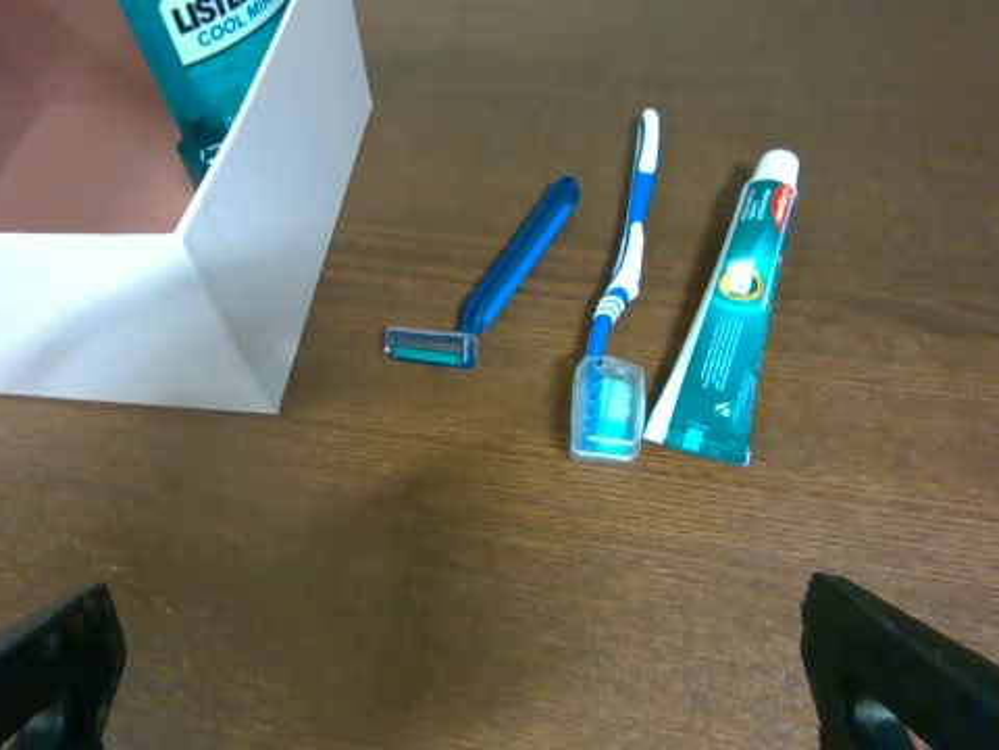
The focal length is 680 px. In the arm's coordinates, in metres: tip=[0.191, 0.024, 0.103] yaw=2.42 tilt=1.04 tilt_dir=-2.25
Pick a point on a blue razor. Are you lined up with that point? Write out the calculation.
Blue razor: at (415, 344)
Spot straight below the gripper: (472, 730)
Gap right in the image ≈ -0.021 m
Gap up in the image ≈ 0.132 m
Image right, in the arm's axes = (cos(yaw), sin(yaw)) = (cos(2.42), sin(2.42)) = (-0.751, 0.661)
Image up, in the arm's axes = (-sin(yaw), cos(yaw)) = (-0.661, -0.751)
Move = gap right · image right + gap up · image up = -0.021 · (-0.751, 0.661) + 0.132 · (-0.661, -0.751) = (-0.071, -0.113) m
New position = tip + move = (0.191, 0.024) + (-0.071, -0.113) = (0.120, -0.089) m
Length of the move = √((-0.071)² + (-0.113)²) = 0.133 m
Lined up (within 0.02 m)? 0.133 ≥ 0.02, so no
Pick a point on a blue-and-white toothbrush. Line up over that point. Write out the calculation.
Blue-and-white toothbrush: at (608, 398)
Spot straight below the gripper: (472, 730)
Gap right in the image ≈ 0.049 m
Gap up in the image ≈ 0.100 m
Image right, in the arm's axes = (cos(yaw), sin(yaw)) = (cos(2.42), sin(2.42)) = (-0.751, 0.661)
Image up, in the arm's axes = (-sin(yaw), cos(yaw)) = (-0.661, -0.751)
Move = gap right · image right + gap up · image up = 0.049 · (-0.751, 0.661) + 0.100 · (-0.661, -0.751) = (-0.103, -0.043) m
New position = tip + move = (0.191, 0.024) + (-0.103, -0.043) = (0.088, -0.019) m
Length of the move = √((-0.103)² + (-0.043)²) = 0.112 m
Already lined up (within 0.02 m)? 0.112 ≥ 0.02, so no
